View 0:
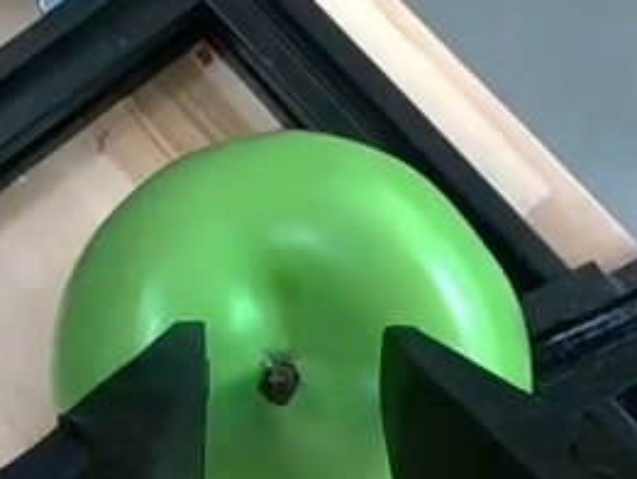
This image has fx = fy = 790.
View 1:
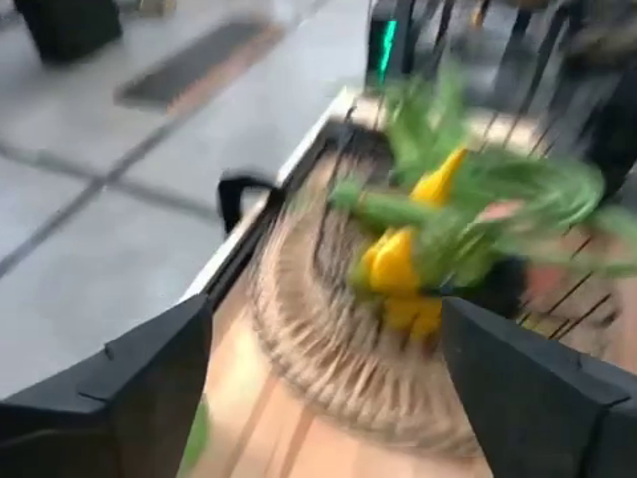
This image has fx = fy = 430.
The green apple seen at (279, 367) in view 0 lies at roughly 11cm from the camera.
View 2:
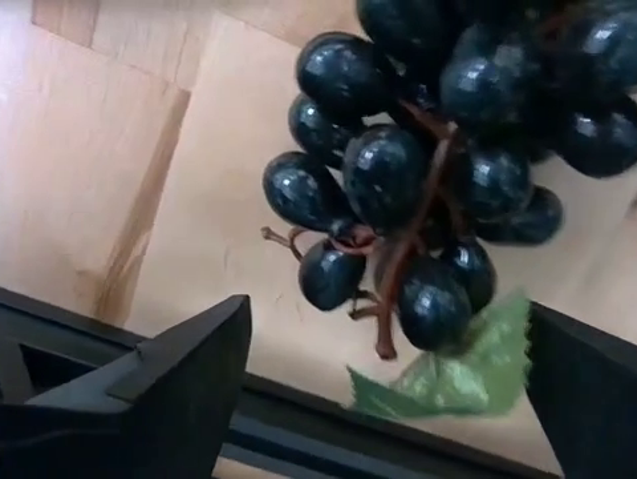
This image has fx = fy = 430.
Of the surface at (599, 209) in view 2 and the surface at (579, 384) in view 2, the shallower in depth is the surface at (579, 384) in view 2.
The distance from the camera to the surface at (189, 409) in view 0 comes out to 9cm.
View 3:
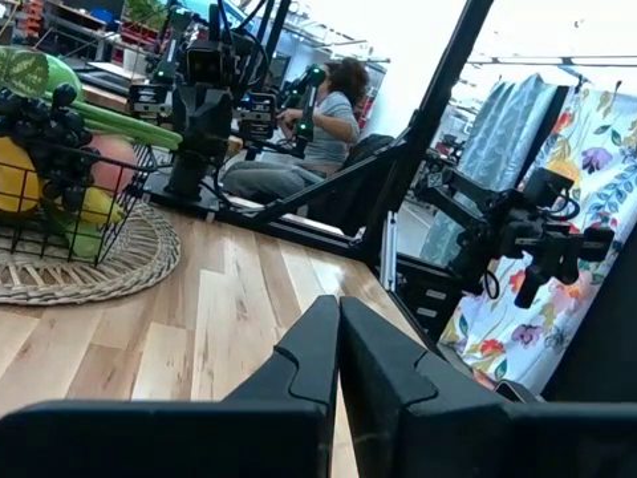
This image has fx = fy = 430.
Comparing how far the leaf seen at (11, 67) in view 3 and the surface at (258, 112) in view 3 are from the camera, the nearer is the leaf seen at (11, 67) in view 3.
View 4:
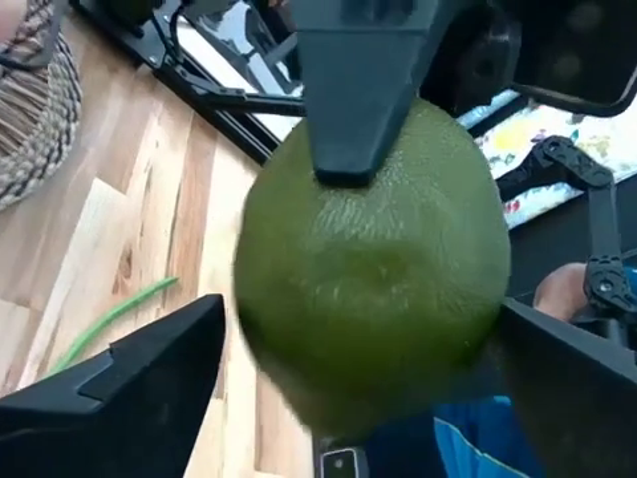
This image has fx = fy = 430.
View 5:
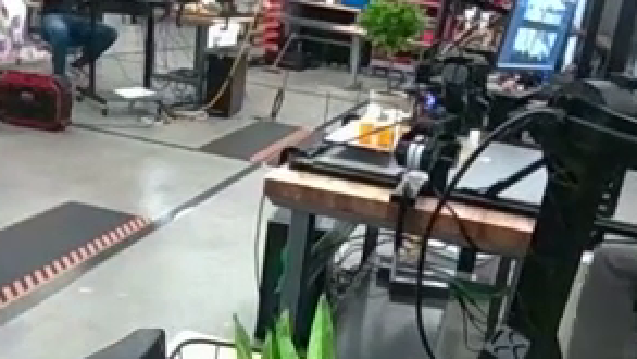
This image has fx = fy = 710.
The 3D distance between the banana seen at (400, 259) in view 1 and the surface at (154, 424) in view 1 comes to 28cm.
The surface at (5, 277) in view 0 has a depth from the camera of 18cm.
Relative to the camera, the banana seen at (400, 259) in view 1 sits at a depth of 34cm.
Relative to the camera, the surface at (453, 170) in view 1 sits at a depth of 39cm.
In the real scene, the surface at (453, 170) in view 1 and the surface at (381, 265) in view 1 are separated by 11cm, point to point.
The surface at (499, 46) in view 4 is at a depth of 13cm.
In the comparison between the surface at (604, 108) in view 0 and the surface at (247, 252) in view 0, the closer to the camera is the surface at (247, 252) in view 0.
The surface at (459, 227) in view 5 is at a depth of 161cm.
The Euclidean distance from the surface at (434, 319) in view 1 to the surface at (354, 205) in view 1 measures 12cm.
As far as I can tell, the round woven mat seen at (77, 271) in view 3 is 42cm from the camera.
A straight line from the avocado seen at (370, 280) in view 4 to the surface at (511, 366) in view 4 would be 4cm long.
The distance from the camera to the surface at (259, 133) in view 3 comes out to 60cm.
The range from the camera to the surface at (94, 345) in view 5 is 239cm.
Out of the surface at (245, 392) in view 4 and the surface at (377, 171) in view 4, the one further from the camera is the surface at (245, 392) in view 4.
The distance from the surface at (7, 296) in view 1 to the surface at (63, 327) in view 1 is 29cm.
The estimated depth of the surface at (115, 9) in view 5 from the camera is 549cm.
